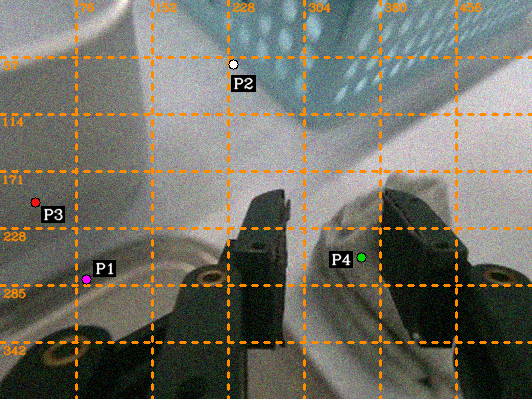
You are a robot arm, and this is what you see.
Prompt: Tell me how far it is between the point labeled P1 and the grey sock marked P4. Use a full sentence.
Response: distance from the point labeled P1 to the grey sock marked P4 is roughly 94 mm

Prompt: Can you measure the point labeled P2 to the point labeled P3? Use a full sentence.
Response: Between the point labeled P2 and the point labeled P3, the distance is 134 mm.

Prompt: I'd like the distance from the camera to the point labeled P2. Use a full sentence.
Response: From where the picture was taken, the point labeled P2 is about 210 mm away.

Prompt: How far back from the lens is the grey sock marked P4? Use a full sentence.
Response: Seen from the camera, the grey sock marked P4 lies at a depth of 113 mm.

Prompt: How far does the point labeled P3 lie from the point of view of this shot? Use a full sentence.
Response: The z-distance from the camera to the point labeled P3 is 114 mm.

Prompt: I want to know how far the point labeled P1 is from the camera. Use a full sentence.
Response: From where the picture was taken, the point labeled P1 is about 130 mm away.

